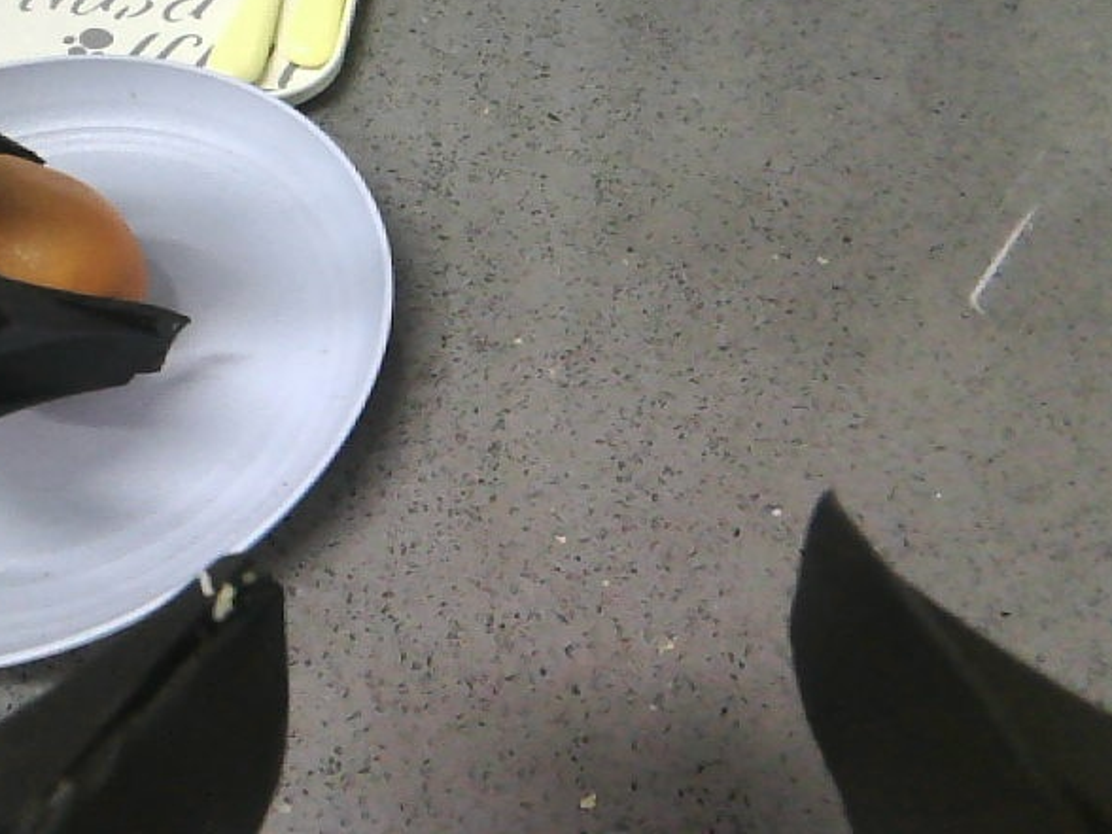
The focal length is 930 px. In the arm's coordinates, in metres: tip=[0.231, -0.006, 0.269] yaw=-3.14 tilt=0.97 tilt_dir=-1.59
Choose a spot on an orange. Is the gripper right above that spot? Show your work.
Orange: at (31, 220)
Where the gripper would land: (526, 822)
Error right in the image: about -0.138 m
Error up in the image: about 0.144 m
Image right, in the arm's axes = (cos(yaw), sin(yaw)) = (cos(-3.14), sin(-3.14)) = (-1.000, -0.002)
Image up, in the arm's axes = (-sin(yaw), cos(yaw)) = (0.002, -1.000)
Move = error right * image right + error up * image up = -0.138 * (-1.000, -0.002) + 0.144 * (0.002, -1.000) = (0.138, -0.144) m
New position = tip + move = (0.231, -0.006) + (0.138, -0.144) = (0.369, -0.150) m
Length of the move = sqrt(0.138^2 + (-0.144)^2) = 0.199 m
Lined up (within 0.02 m)? 0.199 >= 0.02, so no
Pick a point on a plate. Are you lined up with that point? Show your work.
Plate: at (76, 507)
Where the gripper would land: (526, 822)
Error right in the image: about -0.137 m
Error up in the image: about 0.087 m
Image right, in the arm's axes = (cos(yaw), sin(yaw)) = (cos(-3.14), sin(-3.14)) = (-1.000, -0.002)
Image up, in the arm's axes = (-sin(yaw), cos(yaw)) = (0.002, -1.000)
Move = error right * image right + error up * image up = -0.137 * (-1.000, -0.002) + 0.087 * (0.002, -1.000) = (0.137, -0.087) m
New position = tip + move = (0.231, -0.006) + (0.137, -0.087) = (0.368, -0.093) m
Length of the move = sqrt(0.137^2 + (-0.087)^2) = 0.162 m
Lined up (within 0.02 m)? 0.162 >= 0.02, so no
